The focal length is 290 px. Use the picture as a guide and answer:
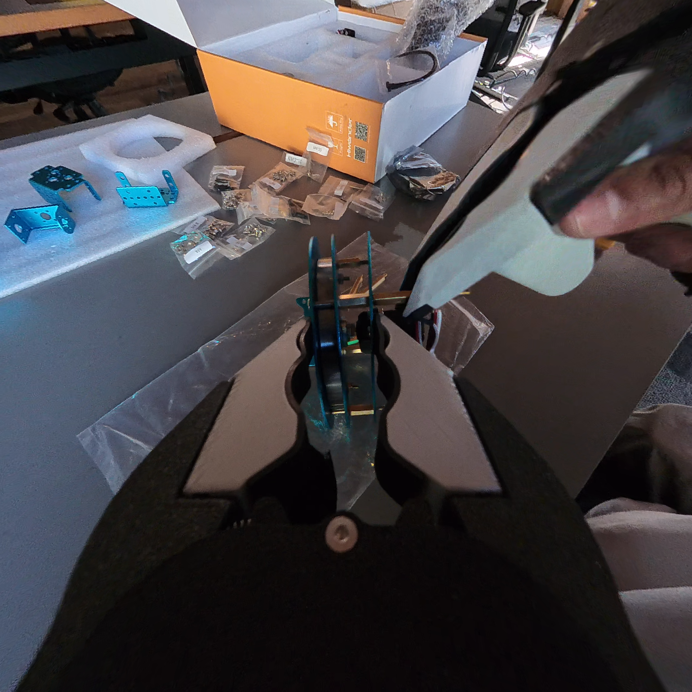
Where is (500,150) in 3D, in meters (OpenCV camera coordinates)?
(0.067, -0.085, 0.127)

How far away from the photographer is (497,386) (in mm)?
242

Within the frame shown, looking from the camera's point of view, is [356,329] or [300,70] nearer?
[356,329]

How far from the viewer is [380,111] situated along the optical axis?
314 millimetres

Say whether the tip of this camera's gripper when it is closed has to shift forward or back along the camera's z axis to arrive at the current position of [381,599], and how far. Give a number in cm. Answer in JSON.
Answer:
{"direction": "back", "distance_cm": 10.9}

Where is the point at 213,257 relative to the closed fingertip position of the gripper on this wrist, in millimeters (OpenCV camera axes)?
(-139, -79, 152)

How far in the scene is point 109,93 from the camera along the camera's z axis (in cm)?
207.6

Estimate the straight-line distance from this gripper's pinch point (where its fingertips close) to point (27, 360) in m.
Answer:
0.275

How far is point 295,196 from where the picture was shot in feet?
1.203

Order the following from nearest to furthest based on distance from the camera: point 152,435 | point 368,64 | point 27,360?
point 152,435
point 27,360
point 368,64

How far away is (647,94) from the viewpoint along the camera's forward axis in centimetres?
7.3

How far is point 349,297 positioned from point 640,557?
29.0cm

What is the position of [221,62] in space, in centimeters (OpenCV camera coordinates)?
(-16.0, -36.6, 37.5)

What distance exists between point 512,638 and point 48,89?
2127mm

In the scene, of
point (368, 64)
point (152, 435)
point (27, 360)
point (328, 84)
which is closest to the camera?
point (152, 435)

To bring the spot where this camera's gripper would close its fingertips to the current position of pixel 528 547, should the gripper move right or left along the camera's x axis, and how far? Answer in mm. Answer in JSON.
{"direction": "right", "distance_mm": 34}

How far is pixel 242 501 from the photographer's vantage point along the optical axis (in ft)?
0.204

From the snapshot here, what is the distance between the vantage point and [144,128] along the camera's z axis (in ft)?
1.348

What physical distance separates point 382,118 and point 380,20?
36.7cm

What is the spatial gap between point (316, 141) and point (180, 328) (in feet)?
0.987

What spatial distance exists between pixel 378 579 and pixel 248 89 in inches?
20.47

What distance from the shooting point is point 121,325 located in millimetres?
258

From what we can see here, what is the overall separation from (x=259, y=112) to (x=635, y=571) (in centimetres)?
61.4

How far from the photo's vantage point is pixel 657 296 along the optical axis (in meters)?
0.303

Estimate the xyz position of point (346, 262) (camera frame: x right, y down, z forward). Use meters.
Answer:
(0.000, -0.044, 0.153)

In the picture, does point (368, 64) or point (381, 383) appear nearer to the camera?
point (381, 383)

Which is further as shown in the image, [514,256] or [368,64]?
[368,64]
